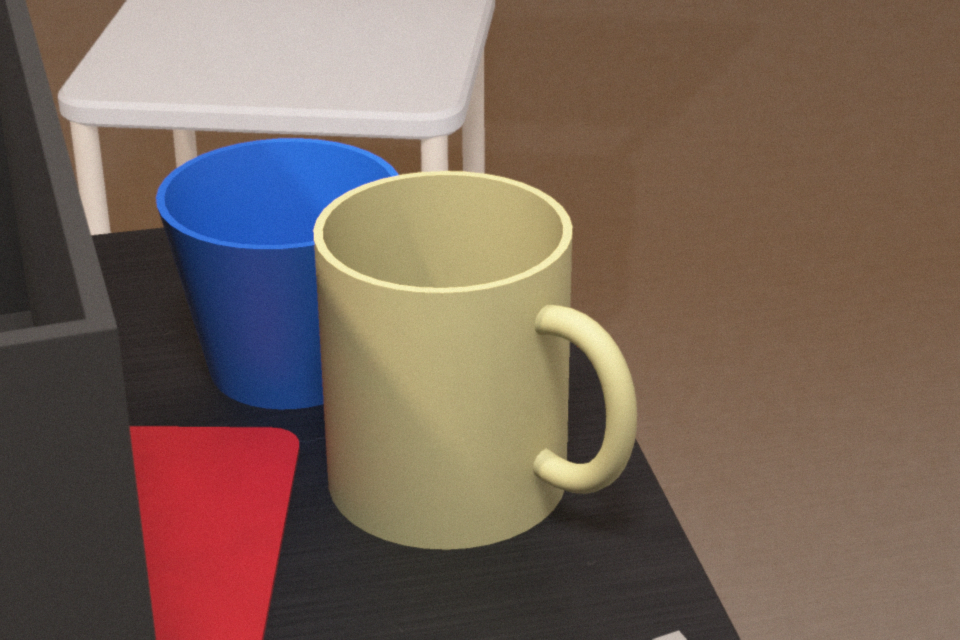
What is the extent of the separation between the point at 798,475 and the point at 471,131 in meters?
0.602

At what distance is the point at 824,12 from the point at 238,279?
2880 millimetres

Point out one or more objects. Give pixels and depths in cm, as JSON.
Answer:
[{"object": "mug", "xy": [456, 360], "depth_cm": 58.5}]

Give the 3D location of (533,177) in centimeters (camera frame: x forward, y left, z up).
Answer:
(280.5, -8.2, 21.9)

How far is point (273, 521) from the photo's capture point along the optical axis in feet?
2.077

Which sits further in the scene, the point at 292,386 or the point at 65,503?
the point at 292,386

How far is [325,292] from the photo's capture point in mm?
599

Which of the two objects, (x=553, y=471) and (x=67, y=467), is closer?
(x=67, y=467)

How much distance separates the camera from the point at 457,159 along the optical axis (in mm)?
2861

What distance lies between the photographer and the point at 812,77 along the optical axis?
3130 mm

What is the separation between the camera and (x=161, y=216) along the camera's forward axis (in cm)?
67.1

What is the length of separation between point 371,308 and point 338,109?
1.353 metres

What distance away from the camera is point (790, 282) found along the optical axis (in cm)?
252.2

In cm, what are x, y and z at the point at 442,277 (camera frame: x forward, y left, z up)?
(66.4, 1.4, 1.5)

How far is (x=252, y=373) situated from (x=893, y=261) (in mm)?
2001

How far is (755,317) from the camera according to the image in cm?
244.1

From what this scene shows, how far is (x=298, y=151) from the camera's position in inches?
28.51

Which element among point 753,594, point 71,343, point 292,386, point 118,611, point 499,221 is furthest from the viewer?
point 753,594
